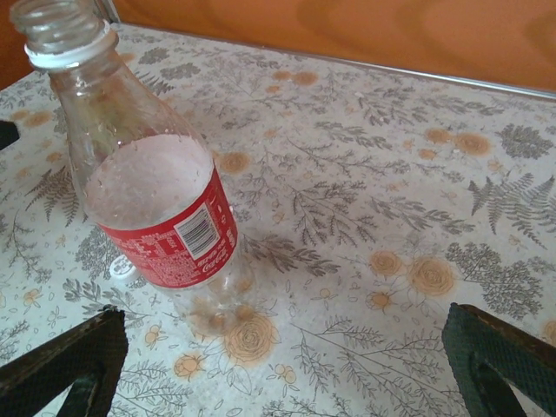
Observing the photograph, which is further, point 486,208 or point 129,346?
point 486,208

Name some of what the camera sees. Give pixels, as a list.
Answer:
- upright clear red-labelled plastic bottle (156, 200)

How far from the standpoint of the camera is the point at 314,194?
0.382m

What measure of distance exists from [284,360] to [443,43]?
49.2 centimetres

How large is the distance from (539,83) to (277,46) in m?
0.425

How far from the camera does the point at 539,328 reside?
10.64 inches

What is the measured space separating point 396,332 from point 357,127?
26.7 cm

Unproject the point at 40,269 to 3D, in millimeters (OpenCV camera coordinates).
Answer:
(-254, 62, 356)

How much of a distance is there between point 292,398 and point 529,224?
28.0 centimetres

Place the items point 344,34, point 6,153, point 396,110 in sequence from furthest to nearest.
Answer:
point 344,34 > point 6,153 > point 396,110

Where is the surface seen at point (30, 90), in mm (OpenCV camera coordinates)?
(-442, -215, 595)

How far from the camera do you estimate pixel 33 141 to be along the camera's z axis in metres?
0.499

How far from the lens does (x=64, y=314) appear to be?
321mm

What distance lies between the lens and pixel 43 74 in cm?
62.7

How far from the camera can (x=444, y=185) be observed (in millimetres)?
371

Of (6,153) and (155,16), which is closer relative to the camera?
(6,153)

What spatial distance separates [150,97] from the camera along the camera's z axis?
152 mm

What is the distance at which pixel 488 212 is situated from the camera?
0.343 m
